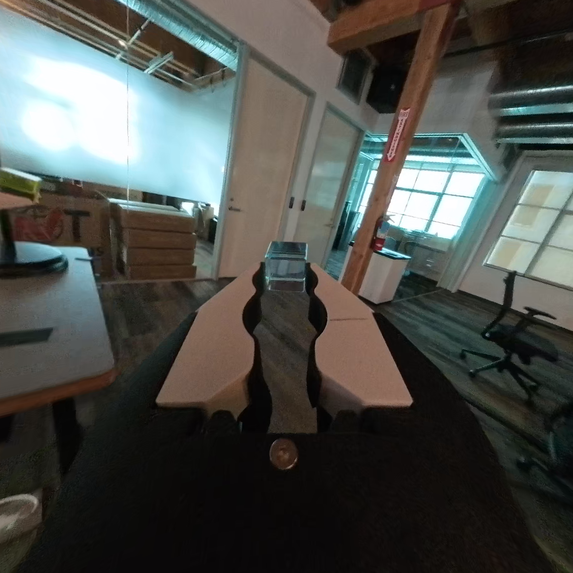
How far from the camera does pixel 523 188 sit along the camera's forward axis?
4.959 metres

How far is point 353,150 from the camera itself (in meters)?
3.859

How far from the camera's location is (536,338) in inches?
92.09

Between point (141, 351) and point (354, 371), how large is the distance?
6.307ft

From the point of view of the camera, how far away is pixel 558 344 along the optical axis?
153.73 inches

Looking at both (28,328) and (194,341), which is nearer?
(194,341)

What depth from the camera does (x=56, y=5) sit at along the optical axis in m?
3.191

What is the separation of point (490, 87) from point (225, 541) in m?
4.563

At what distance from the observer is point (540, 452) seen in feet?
5.361

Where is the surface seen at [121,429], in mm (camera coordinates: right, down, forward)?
(-40, 35, 58)

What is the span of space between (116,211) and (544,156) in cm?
727.8

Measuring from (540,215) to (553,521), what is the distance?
584.0 cm

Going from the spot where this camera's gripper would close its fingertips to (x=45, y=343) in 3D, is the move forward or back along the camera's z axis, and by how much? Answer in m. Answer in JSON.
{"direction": "forward", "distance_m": 0.301}

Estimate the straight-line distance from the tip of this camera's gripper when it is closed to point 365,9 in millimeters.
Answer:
3651

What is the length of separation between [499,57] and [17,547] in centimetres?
523.6

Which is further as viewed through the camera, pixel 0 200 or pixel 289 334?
pixel 289 334

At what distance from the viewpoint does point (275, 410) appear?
4.779 feet

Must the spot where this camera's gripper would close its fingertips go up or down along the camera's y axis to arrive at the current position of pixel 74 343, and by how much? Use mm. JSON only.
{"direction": "down", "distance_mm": 125}

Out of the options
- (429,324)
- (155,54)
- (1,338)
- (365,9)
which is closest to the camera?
(1,338)

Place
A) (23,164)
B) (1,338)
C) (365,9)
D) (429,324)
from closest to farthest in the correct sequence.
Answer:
(1,338)
(23,164)
(365,9)
(429,324)

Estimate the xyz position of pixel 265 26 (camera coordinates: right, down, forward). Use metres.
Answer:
(-0.203, -2.509, 2.319)

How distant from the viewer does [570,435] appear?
1127mm

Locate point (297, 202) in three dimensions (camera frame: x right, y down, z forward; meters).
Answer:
(0.165, -1.205, 3.460)

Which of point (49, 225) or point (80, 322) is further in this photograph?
point (49, 225)

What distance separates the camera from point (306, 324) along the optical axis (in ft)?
8.501

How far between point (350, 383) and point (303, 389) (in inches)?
69.03

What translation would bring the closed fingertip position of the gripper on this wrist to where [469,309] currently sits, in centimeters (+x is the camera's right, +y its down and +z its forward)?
(357.4, 46.6, 454.6)
